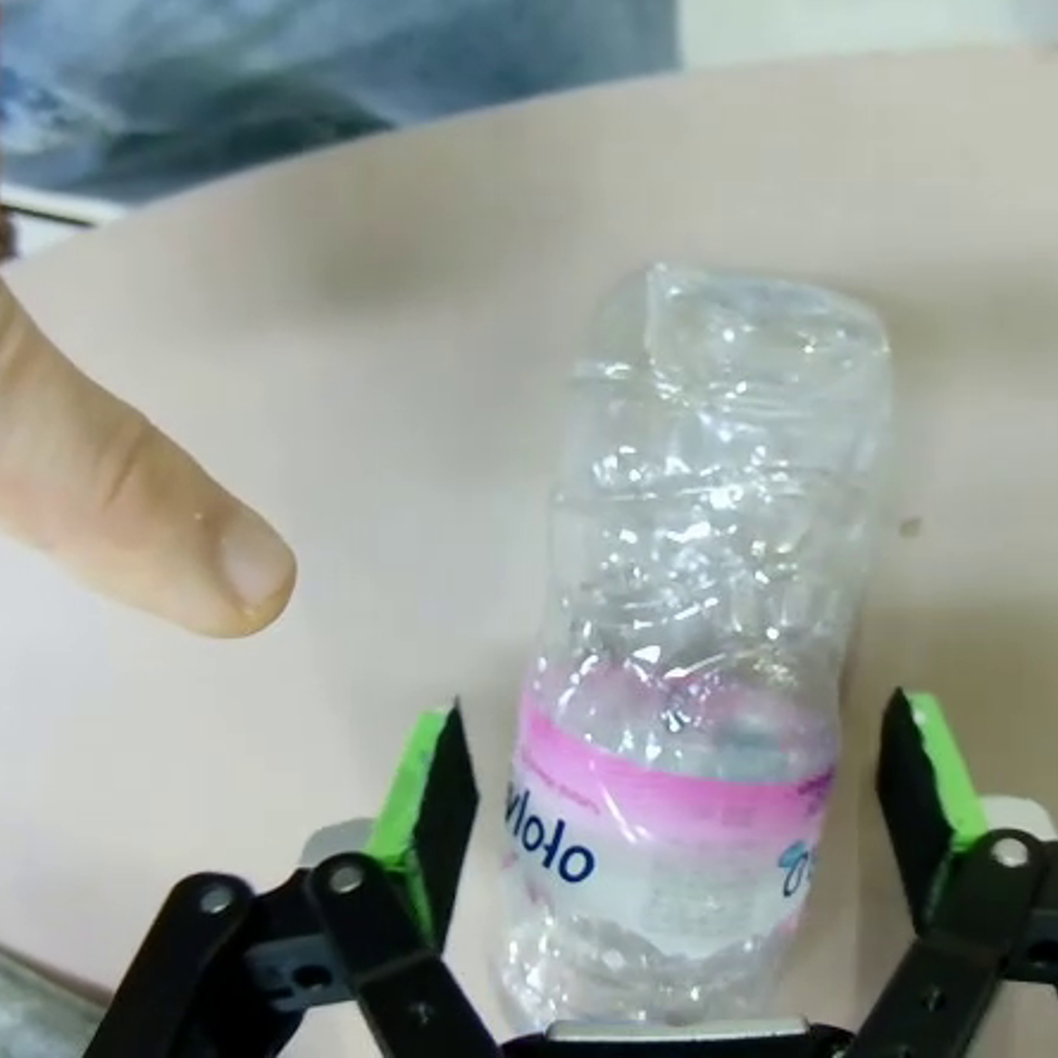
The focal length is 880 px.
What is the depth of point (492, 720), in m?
0.182
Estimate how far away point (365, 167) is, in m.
0.186
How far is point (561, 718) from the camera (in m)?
0.126
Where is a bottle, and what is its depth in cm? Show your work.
Pixel: (732, 396)
Edge pixels: (542, 638), (837, 684)
Size in the image = sqrt((837 - 542)^2 + (684 - 638)^2) = 299 px
True size ≈ 4.6 cm
Distance = focal length * true size / size in the image = 880 * 4.6 / 299 = 13.5 cm
